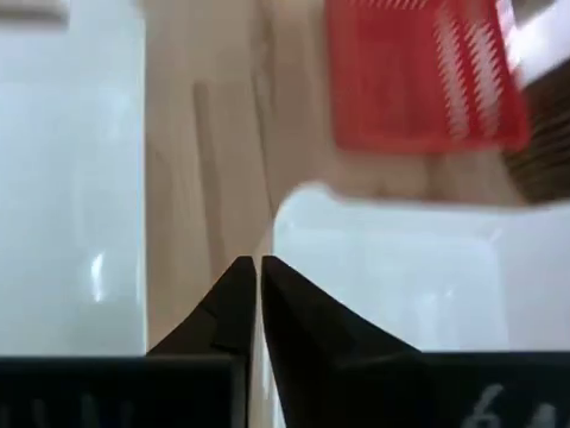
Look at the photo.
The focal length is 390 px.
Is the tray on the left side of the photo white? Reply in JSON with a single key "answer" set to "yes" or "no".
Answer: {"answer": "yes"}
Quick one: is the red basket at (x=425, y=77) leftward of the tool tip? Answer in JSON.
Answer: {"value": false}
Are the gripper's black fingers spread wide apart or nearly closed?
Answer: The gripper's fingers are nearly closed.
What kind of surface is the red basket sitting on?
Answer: A wooden surface
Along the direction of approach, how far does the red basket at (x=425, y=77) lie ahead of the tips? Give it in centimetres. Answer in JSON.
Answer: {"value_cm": 21.8}
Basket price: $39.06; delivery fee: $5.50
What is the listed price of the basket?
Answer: The basket is listed at $39.06.
